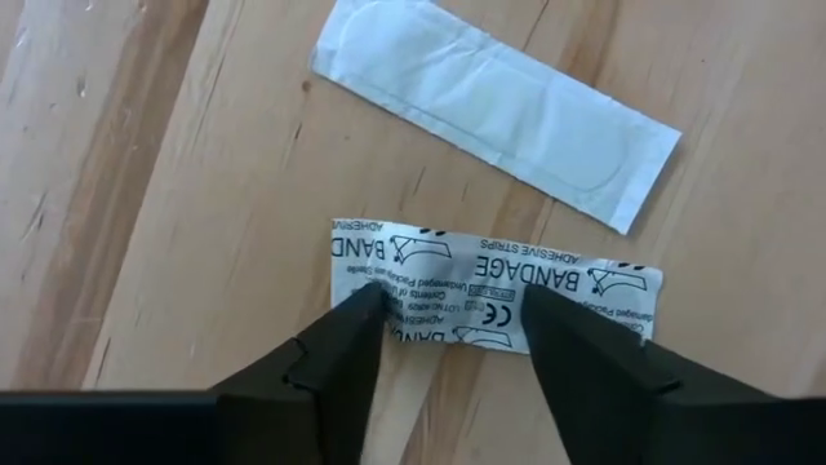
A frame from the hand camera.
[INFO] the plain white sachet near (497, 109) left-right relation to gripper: right
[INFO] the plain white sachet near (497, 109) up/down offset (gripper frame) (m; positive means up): 0.049
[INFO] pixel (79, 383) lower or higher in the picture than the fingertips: lower
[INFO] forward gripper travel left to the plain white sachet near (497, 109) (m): 0.013
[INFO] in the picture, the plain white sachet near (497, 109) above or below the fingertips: above
